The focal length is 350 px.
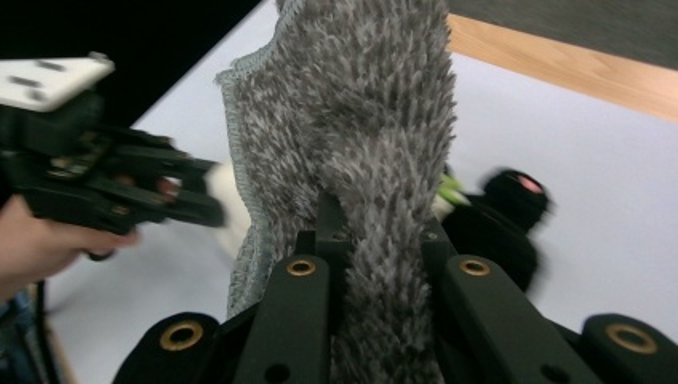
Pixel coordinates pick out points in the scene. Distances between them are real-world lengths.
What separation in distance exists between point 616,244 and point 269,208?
0.26 m

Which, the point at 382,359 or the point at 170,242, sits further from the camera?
the point at 170,242

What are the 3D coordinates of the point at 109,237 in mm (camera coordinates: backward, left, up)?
(-237, 157, -32)

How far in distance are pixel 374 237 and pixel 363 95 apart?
1.42 inches

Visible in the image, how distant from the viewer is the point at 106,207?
0.685 ft

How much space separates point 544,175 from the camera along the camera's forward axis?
0.29m

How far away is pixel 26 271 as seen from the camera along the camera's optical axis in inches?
9.77

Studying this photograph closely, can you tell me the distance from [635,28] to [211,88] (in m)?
1.26

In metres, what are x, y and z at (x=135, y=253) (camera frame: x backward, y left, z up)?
(-0.380, 0.223, -0.068)

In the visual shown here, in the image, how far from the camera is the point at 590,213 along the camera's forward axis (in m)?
0.27

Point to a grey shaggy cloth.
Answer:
(376, 103)

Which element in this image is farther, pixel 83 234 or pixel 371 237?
pixel 83 234

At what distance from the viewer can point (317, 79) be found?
96 mm

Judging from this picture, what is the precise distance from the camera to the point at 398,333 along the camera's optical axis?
75mm

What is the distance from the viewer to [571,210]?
270mm

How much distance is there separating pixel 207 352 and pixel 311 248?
40 mm

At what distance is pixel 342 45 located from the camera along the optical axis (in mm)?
91

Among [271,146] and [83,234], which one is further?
[83,234]
